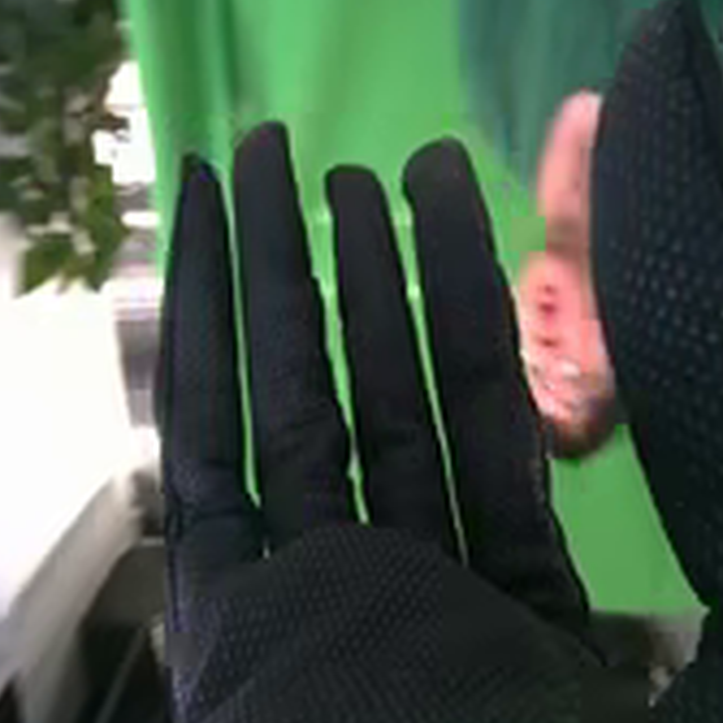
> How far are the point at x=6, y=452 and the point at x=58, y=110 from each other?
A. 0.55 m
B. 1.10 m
B.
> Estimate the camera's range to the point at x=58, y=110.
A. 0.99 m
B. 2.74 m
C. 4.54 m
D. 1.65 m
B.
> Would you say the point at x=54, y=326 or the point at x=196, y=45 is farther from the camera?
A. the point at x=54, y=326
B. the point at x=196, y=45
A.
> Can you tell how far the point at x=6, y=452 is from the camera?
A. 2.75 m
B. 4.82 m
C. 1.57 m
A.
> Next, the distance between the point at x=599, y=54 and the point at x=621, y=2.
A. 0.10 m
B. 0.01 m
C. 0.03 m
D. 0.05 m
D.
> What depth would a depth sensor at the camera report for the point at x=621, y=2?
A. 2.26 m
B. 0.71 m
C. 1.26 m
B.
